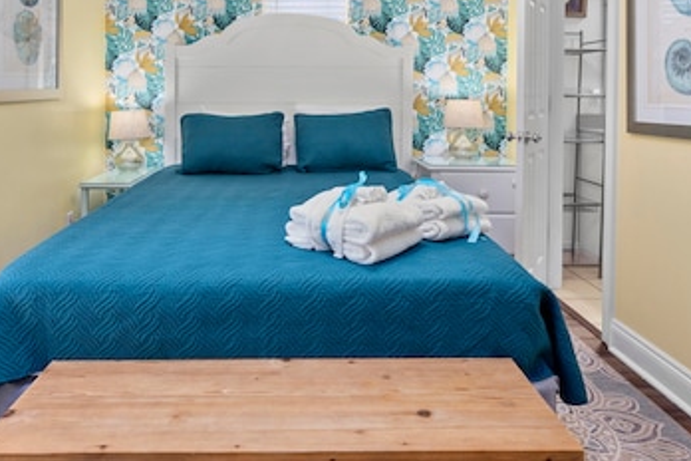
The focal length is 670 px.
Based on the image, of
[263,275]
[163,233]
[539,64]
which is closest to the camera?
[263,275]

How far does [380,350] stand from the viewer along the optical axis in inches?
69.0

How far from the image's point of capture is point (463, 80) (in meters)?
4.34

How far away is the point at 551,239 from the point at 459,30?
1.45 meters

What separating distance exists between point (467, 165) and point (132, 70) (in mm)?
2209

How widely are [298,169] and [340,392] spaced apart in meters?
2.34

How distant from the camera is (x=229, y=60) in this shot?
13.3 feet

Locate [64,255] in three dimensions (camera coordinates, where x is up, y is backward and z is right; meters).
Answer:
(-0.07, -1.87, -0.80)

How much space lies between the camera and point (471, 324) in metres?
1.76

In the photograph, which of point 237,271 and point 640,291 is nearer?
point 237,271

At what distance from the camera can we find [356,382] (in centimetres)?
158

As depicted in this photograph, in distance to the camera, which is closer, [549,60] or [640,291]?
[640,291]

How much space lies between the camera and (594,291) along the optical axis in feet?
13.5

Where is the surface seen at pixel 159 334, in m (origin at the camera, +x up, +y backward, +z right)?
(-0.26, -1.69, -0.47)

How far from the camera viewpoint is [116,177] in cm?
385

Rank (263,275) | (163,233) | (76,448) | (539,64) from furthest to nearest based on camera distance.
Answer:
(539,64) > (163,233) > (263,275) > (76,448)

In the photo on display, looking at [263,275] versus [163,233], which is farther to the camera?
[163,233]

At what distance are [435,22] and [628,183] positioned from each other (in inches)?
72.1

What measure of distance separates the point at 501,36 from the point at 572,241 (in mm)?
1627

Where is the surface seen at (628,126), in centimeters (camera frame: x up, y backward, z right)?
(46, -293, 122)

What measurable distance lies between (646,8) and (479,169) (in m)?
1.39

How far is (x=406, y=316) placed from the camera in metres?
1.75

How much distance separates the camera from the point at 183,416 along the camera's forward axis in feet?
4.63
